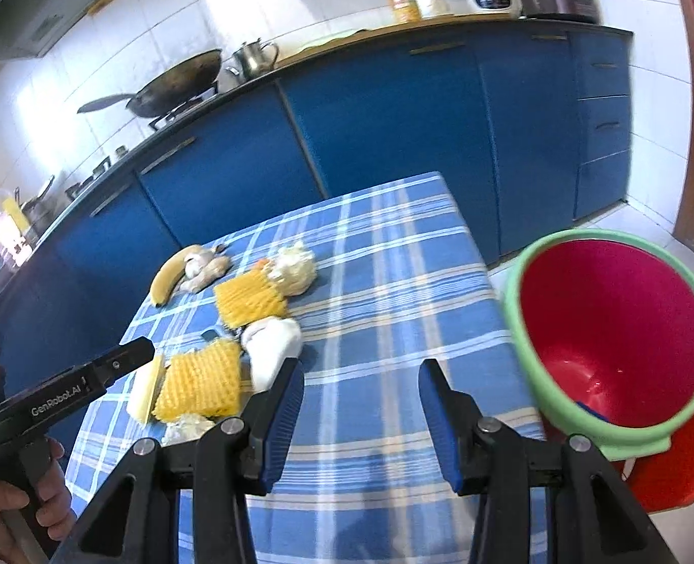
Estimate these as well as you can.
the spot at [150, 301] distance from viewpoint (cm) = 49
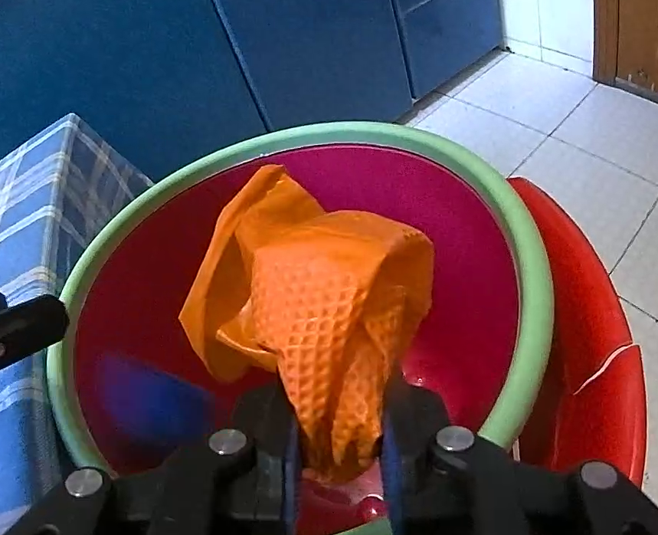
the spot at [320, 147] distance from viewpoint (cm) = 29
